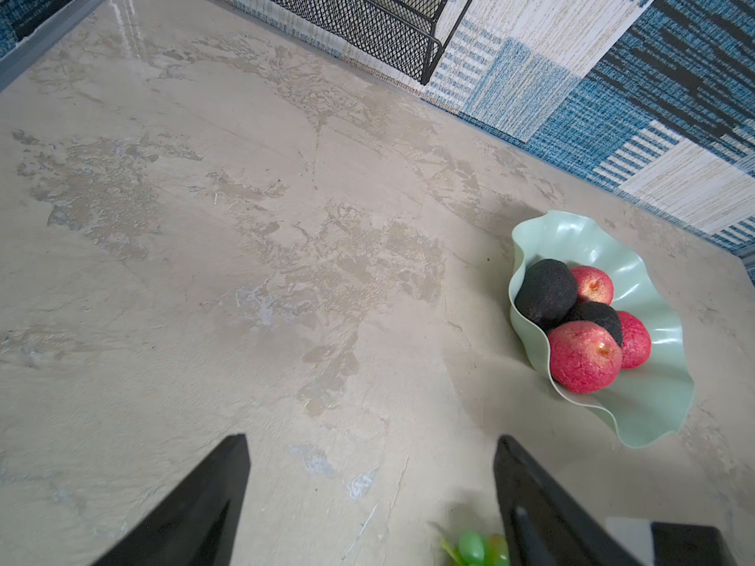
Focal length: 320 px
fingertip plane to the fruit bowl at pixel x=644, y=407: 0.168m
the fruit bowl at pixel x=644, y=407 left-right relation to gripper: right
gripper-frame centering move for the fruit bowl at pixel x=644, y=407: right 0.284m and down 0.172m
